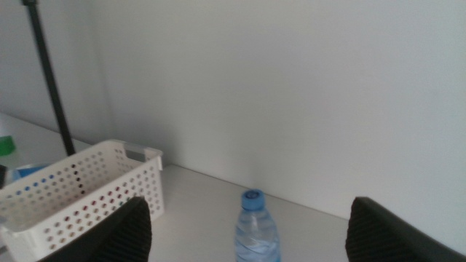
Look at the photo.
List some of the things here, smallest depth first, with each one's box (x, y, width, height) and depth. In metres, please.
1. blue object: [242, 189, 23, 22]; 0.421 m
2. clear plastic water bottle: [235, 189, 46, 73]; 0.429 m
3. white plastic basket: [0, 140, 164, 122]; 0.648 m
4. black pole: [23, 0, 52, 156]; 0.694 m

